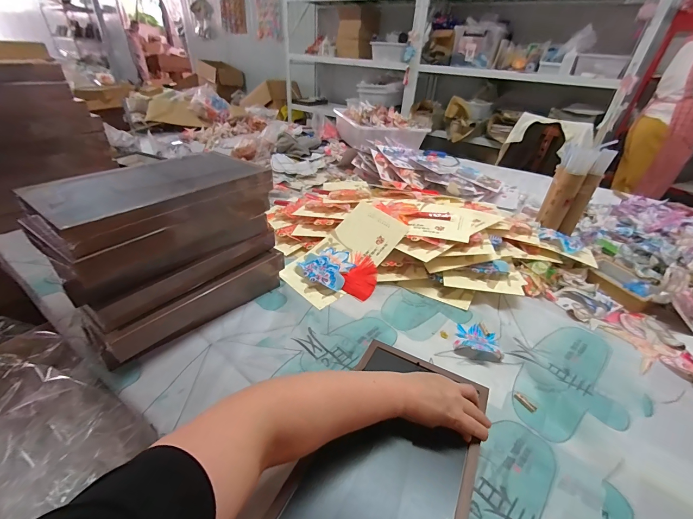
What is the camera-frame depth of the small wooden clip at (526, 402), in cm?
51.1
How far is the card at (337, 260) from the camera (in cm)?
77.9
